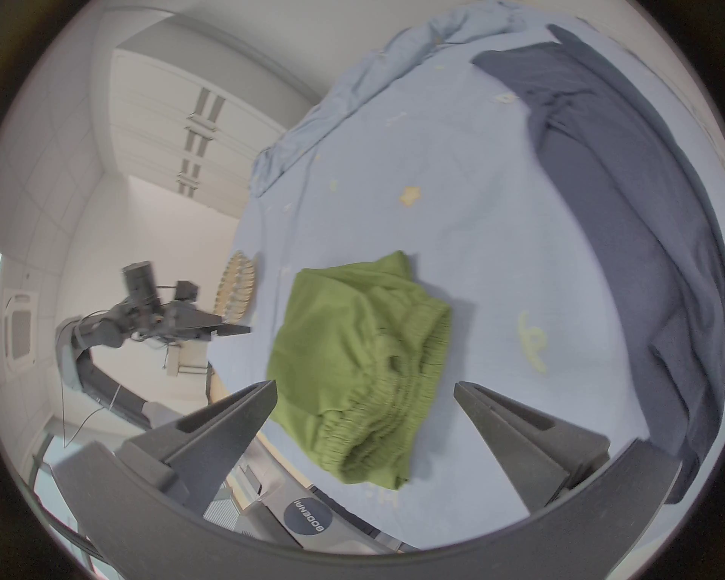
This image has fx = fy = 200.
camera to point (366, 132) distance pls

I'd say 38.7 cm.

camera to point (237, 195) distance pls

I'd say 165.8 cm.

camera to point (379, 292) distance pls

I'd say 20.2 cm.

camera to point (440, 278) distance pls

I'd say 20.0 cm.

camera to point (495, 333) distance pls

I'd say 15.2 cm.

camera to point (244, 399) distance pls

I'd say 6.6 cm.

